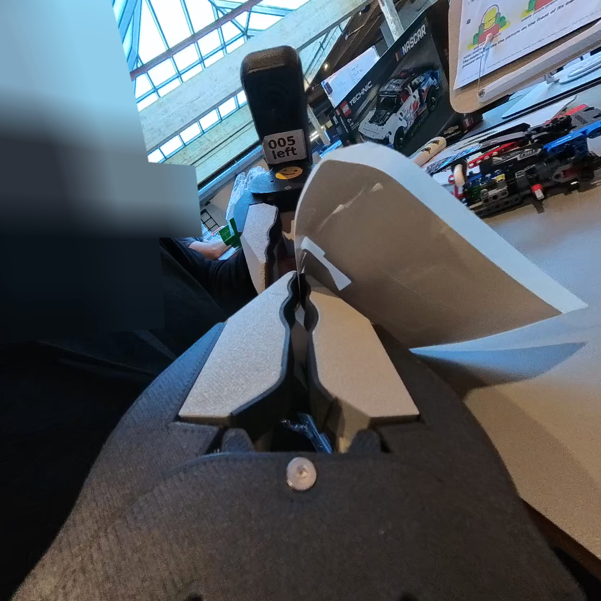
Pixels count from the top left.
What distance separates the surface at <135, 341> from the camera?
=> Looks like 229 mm.
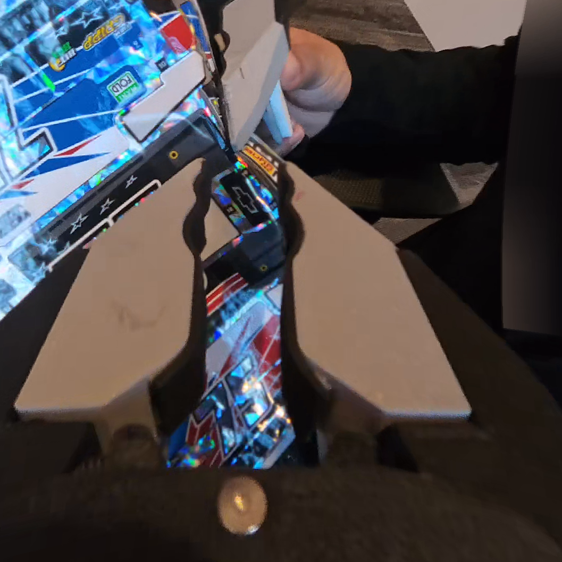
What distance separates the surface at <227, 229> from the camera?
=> Looks like 150 mm.
